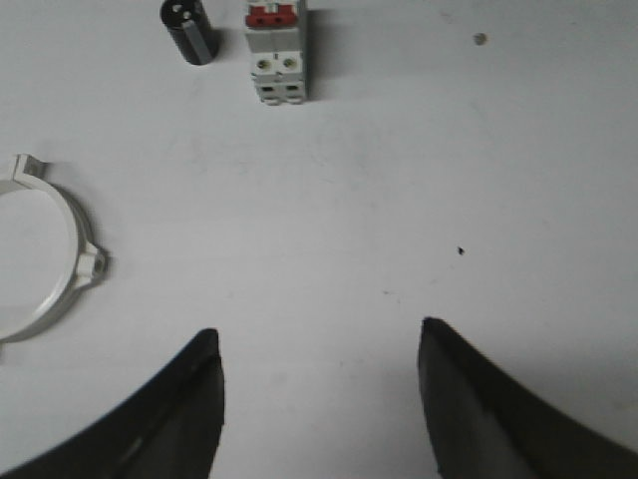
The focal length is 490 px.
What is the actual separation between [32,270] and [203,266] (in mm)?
125

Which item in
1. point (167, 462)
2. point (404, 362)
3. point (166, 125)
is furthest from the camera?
point (166, 125)

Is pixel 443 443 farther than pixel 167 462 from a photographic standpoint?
Yes

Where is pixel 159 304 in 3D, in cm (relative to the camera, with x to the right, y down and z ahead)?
(-10.9, 5.4, 34.4)

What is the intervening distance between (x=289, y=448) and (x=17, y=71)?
0.357m

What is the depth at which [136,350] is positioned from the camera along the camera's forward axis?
337 millimetres

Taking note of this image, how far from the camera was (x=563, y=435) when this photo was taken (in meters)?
0.069

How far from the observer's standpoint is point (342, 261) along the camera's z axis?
13.44 inches

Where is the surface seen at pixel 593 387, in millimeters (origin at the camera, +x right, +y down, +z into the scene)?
(174, 100, 311)

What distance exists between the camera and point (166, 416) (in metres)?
0.078

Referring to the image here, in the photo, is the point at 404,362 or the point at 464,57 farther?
the point at 464,57

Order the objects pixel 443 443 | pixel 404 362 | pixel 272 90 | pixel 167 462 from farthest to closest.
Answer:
pixel 272 90, pixel 404 362, pixel 443 443, pixel 167 462

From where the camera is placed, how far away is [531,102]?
0.361 metres

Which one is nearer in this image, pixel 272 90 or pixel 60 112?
pixel 272 90

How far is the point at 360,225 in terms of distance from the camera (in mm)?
347

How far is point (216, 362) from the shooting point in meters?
0.104

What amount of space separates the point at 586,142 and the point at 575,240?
7.3 cm

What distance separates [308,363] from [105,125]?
237mm

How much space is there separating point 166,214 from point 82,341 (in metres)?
0.104

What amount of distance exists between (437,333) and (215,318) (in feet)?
0.837

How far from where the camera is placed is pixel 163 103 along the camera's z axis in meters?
0.382

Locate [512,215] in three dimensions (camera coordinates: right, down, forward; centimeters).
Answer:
(13.6, -0.9, 34.1)

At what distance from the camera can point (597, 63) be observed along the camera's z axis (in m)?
0.365
